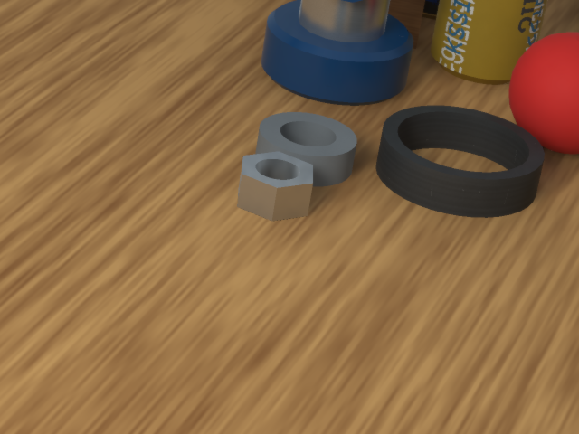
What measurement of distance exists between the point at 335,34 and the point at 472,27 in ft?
0.320

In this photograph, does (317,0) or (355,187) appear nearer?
(355,187)

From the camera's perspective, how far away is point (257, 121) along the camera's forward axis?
1185mm

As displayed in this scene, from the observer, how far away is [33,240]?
40.27 inches

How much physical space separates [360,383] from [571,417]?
0.100 meters

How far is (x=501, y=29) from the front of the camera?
125.9 cm

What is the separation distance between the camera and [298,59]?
1213 millimetres

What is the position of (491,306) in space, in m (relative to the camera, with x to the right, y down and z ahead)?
(0.103, 0.046, 1.030)

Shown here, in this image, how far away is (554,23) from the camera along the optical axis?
1394mm

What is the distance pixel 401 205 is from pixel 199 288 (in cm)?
16.0

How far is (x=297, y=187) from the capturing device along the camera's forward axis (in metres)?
1.075

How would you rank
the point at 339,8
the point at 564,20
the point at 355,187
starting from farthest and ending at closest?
the point at 564,20 > the point at 339,8 > the point at 355,187

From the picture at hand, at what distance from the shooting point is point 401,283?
103.8 centimetres

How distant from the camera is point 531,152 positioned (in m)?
1.144

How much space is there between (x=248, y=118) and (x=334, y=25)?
8.2 cm

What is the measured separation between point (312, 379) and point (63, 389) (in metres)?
0.118

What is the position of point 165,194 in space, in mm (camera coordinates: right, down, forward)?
(-67, -12, 1087)

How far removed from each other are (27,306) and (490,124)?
33.5cm

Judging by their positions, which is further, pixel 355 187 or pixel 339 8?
pixel 339 8

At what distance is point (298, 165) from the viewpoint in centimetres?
109.6

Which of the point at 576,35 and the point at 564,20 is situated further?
the point at 564,20

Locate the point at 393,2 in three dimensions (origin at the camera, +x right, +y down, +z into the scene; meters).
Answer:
(0.068, -0.139, 1.305)

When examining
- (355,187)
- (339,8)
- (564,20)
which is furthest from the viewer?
(564,20)
